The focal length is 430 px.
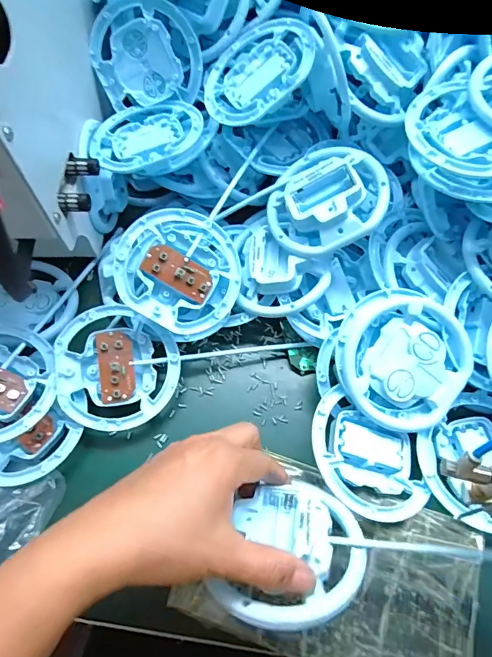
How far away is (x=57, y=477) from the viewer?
0.343 metres

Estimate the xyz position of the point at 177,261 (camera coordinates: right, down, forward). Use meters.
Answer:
(-0.059, -0.057, 0.369)

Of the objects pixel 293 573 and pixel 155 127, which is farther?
pixel 155 127

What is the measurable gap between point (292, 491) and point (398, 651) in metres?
0.124

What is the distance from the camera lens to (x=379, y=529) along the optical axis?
1.042 feet

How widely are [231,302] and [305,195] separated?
0.366 feet

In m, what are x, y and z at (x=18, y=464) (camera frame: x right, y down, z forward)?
(-0.187, 0.111, 0.354)

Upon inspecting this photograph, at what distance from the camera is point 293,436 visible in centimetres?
37.4

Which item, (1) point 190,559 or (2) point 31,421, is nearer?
(1) point 190,559

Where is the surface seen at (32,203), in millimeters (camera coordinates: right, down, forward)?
(-156, -91, 314)

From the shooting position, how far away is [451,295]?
357 mm

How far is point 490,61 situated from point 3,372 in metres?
0.475

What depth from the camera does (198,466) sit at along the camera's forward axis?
238 millimetres

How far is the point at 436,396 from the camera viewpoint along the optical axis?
34.5 cm

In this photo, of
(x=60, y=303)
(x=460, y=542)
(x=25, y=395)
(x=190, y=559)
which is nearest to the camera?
(x=190, y=559)

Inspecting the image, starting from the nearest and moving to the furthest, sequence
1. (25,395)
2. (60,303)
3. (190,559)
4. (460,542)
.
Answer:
(190,559), (460,542), (25,395), (60,303)

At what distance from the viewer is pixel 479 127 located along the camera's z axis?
13.41 inches

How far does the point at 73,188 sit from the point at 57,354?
14.7 centimetres

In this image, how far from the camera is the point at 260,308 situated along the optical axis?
38.7 cm

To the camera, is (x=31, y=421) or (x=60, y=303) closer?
(x=31, y=421)

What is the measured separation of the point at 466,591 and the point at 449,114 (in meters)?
0.359

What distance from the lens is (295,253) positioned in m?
0.372

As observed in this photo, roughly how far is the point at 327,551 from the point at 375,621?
0.274 feet
